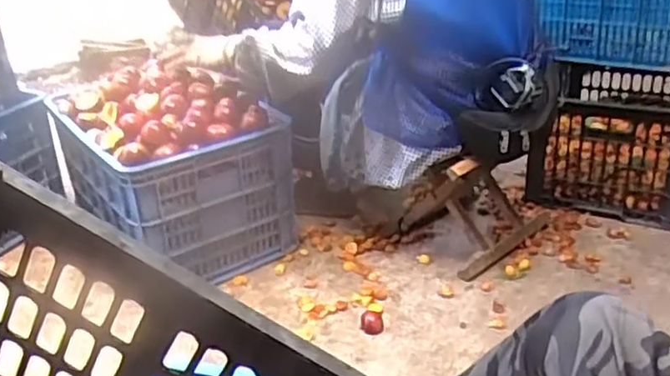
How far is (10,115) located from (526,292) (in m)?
1.189

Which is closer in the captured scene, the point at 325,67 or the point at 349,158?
the point at 325,67

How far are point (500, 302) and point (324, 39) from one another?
0.618 meters

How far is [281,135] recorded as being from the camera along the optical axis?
1418 mm

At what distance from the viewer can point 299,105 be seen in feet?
4.491

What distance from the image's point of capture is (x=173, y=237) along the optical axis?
1.315 meters

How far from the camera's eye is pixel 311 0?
3.721 feet

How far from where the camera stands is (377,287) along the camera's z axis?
1387 millimetres

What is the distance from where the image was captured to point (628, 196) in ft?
5.180

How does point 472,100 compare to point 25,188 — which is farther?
point 472,100

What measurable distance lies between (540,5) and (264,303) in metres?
1.113

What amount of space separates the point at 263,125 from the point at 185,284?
3.012 ft

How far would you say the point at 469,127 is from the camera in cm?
126.0

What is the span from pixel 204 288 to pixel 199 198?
0.881 meters

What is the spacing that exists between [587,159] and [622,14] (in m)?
0.413

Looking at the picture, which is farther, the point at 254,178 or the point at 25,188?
the point at 254,178

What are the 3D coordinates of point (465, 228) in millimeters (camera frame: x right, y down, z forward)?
(293, 91, 1490)

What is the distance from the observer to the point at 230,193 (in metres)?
1.383

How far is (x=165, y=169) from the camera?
1.263m

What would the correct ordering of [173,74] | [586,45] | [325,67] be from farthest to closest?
[586,45] → [173,74] → [325,67]

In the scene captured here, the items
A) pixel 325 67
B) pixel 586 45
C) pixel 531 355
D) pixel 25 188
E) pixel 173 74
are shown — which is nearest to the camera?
pixel 25 188

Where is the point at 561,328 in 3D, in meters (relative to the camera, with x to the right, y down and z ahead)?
(0.192, 0.119, 0.565)

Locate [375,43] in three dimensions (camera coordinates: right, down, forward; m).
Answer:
(0.076, -0.275, 1.269)
